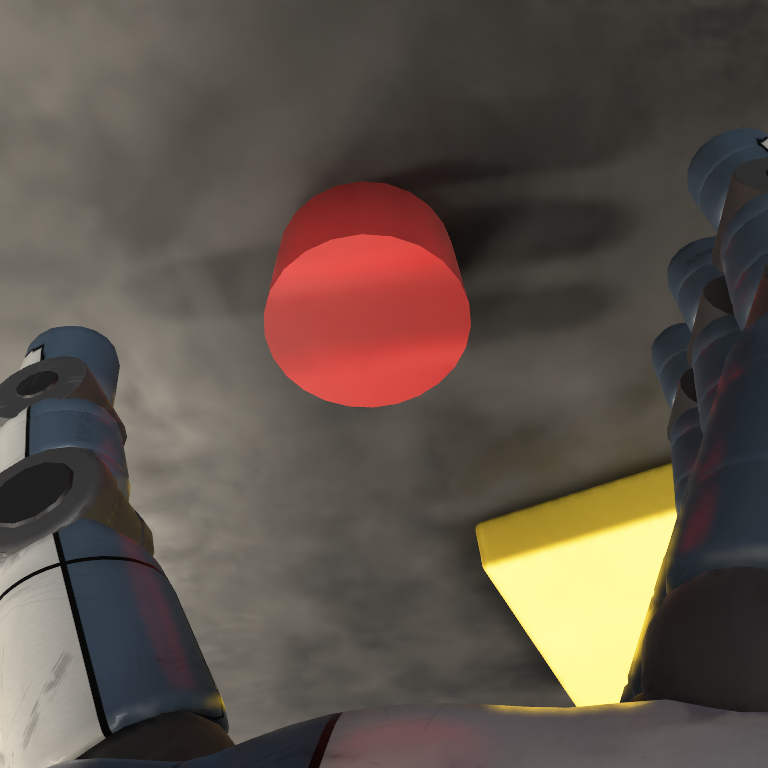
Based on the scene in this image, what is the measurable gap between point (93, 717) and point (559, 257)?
142mm

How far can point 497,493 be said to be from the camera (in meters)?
0.218

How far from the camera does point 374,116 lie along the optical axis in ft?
0.426

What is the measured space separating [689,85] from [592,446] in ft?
0.386

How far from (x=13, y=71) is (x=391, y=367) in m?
0.104

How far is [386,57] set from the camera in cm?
12.2

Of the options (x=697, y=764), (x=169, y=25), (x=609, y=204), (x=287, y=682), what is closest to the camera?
(x=697, y=764)

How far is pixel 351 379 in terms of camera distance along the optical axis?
0.141m

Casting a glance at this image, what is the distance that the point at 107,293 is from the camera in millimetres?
156

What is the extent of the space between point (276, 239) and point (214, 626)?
20.8cm

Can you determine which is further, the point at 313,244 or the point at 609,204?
the point at 609,204

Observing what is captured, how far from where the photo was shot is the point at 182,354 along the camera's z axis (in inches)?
6.71

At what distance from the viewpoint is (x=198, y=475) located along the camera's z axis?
0.673 feet

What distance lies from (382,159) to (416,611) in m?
0.215

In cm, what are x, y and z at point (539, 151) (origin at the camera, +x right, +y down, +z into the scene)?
(3.8, -5.6, 13.6)

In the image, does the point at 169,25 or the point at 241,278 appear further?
the point at 241,278

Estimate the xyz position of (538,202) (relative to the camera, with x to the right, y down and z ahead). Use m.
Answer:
(0.040, -0.046, 0.144)

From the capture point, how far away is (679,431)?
119mm

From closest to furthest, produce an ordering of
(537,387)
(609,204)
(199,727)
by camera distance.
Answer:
(199,727) → (609,204) → (537,387)

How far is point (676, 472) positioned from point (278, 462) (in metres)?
0.132

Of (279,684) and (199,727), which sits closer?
(199,727)

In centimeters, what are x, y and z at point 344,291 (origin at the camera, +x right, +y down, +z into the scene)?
(-0.9, -2.0, 12.4)

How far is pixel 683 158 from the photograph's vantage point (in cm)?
13.9
